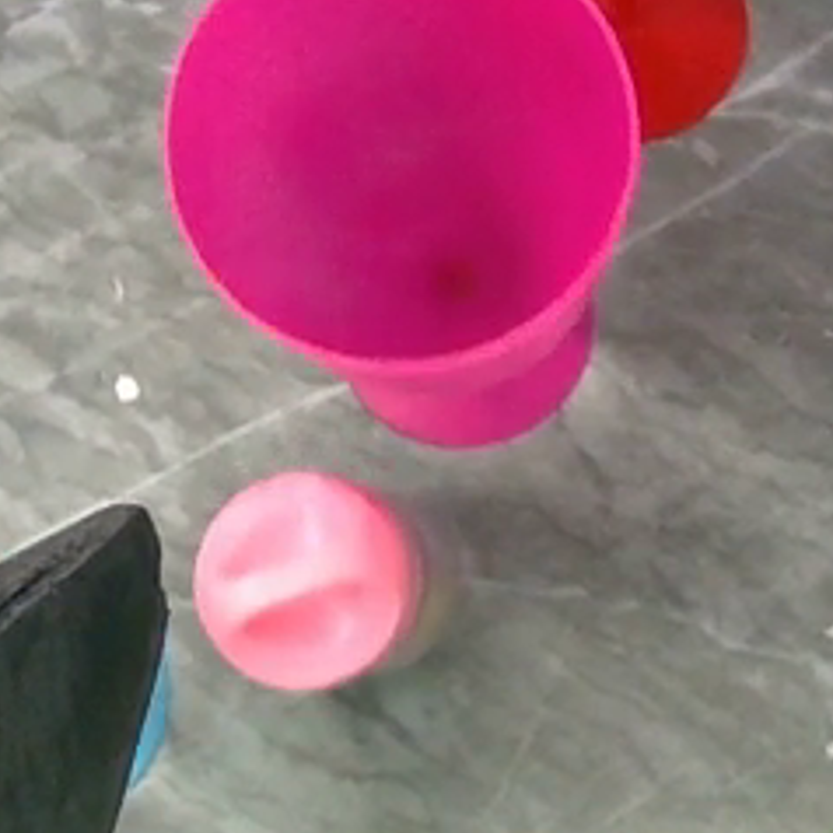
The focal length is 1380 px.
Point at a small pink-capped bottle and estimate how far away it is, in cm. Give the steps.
Pixel: (320, 589)
Edges: (281, 474), (353, 678)
Span in the image = sqrt((353 - 281)^2 + (678 - 474)^2) = 216 px
True span ≈ 4.2 cm
Distance = focal length * true span / span in the image = 1380 * 4.2 / 216 = 26.8 cm
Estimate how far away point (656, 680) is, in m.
0.386
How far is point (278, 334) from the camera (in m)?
0.233
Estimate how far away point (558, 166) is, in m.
0.293
